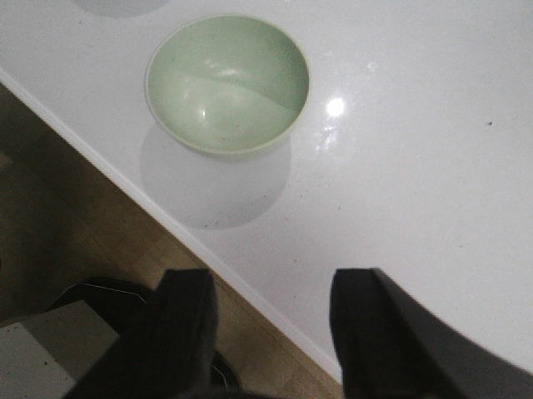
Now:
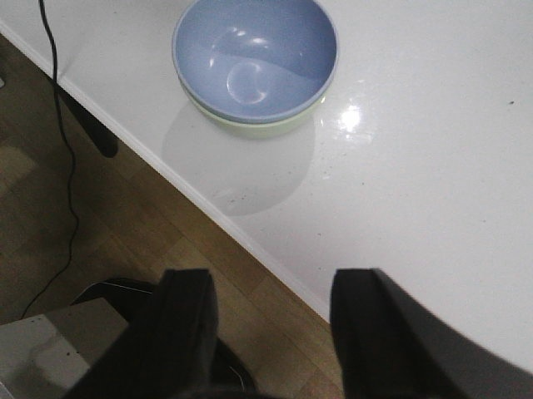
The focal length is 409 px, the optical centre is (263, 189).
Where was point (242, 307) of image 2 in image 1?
[225, 306]
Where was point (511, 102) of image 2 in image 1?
[490, 123]
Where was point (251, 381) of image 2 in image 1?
[233, 378]
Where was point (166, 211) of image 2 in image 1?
hidden
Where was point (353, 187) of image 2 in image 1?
[330, 210]
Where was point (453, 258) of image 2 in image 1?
[429, 285]
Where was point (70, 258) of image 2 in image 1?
[48, 257]
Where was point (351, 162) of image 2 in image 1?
[328, 184]
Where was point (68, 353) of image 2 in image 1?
[46, 362]
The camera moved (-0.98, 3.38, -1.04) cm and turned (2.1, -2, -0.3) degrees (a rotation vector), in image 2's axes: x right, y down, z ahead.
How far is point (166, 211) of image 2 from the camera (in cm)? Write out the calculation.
Same point in image 1: hidden, so can't triangulate
Depth ≈ 117.5 cm
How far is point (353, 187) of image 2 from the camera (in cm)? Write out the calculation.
Same point in image 1: (330, 210)
Lens distortion: small
Without the rotation = (330, 210) rotated by (-2.1, 2, 0.3) degrees = (345, 226)
Shift in y = 226 − 187 = 39 px
Pixels from centre = 226 − 189 = 37 px
Depth = (focal length × move down − pixels from centre × move ahead) ÷ shift = (409 × 3.38 − 37 × (-1.04)) ÷ 39 = (1382.42 − (-38.48)) ÷ 39 = 1420.9 ÷ 39 = 36.4 cm
